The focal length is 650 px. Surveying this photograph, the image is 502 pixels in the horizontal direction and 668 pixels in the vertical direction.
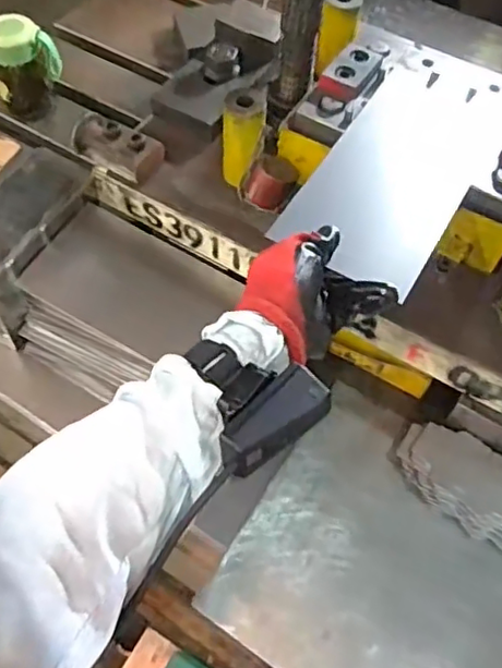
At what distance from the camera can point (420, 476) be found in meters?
0.61

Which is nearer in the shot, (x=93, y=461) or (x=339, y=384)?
(x=93, y=461)

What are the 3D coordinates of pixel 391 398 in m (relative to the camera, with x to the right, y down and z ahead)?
(0.146, 0.065, 0.684)

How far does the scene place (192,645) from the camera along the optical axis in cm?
127.7

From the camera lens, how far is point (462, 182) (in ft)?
1.81

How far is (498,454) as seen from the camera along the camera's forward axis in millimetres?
615

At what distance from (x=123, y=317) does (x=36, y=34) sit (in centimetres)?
41.1

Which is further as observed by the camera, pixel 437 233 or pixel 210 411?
pixel 437 233

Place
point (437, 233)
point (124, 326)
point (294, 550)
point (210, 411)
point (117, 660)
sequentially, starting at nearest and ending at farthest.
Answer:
point (210, 411) < point (437, 233) < point (294, 550) < point (124, 326) < point (117, 660)

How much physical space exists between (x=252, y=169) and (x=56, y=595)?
423 mm

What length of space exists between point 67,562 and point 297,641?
31.8 centimetres

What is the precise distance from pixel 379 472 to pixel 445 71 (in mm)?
402

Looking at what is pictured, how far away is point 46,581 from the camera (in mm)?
317

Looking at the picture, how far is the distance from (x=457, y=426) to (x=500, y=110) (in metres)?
0.30

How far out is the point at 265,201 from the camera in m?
0.62

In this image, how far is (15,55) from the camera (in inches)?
31.58

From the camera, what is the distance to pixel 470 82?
0.62 meters

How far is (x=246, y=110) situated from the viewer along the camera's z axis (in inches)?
22.87

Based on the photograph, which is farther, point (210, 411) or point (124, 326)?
point (124, 326)

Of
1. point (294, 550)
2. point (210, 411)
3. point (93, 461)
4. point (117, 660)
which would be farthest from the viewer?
point (117, 660)

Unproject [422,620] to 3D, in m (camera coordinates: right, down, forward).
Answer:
(0.149, 0.247, 0.586)

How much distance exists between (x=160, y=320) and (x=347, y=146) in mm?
263

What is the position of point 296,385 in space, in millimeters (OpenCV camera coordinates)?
(27, 30, 389)
